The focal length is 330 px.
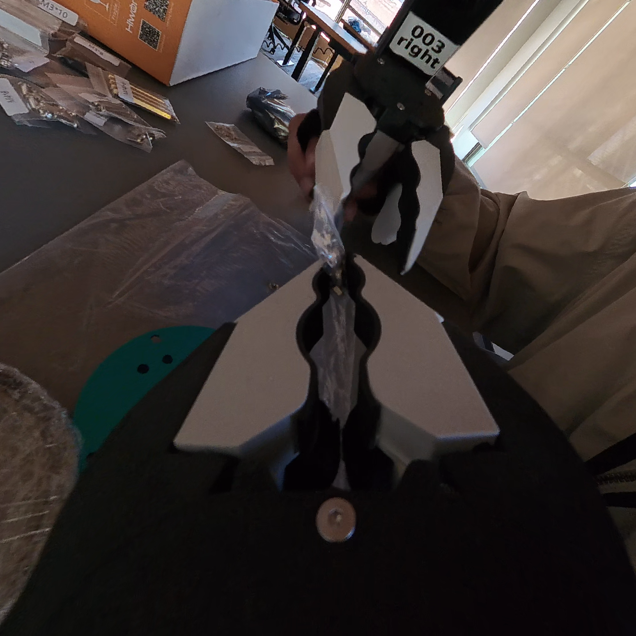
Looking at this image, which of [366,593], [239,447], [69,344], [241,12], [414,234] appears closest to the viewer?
[366,593]

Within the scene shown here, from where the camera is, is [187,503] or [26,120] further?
[26,120]

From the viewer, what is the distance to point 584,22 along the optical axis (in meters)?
3.248

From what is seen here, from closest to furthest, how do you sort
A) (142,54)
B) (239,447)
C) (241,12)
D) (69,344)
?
(239,447) → (69,344) → (142,54) → (241,12)

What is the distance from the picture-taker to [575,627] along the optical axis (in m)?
0.041

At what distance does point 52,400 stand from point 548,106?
457.4 cm

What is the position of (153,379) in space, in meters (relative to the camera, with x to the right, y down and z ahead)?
(-0.069, 0.025, 0.149)

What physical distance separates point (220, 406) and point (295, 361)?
0.065ft

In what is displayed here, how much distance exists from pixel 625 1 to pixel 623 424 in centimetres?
501.0

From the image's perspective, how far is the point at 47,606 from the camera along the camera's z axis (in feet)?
0.168

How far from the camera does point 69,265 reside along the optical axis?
162mm

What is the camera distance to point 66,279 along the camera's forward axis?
0.158m

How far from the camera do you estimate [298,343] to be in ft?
0.292

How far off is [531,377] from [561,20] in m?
5.709

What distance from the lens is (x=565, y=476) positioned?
5.9 cm

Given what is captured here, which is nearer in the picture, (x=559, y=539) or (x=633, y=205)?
(x=559, y=539)

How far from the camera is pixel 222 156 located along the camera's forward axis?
0.290 meters

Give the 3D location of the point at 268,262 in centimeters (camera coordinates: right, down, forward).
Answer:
(-3.5, -4.3, 24.1)

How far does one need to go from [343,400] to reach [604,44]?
4.672 metres

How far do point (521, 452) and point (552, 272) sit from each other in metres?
0.372

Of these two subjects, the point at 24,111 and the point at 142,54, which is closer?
the point at 24,111

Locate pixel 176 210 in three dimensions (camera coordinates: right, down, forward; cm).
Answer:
(-9.2, -7.3, 22.1)

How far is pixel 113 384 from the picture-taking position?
14.1 centimetres
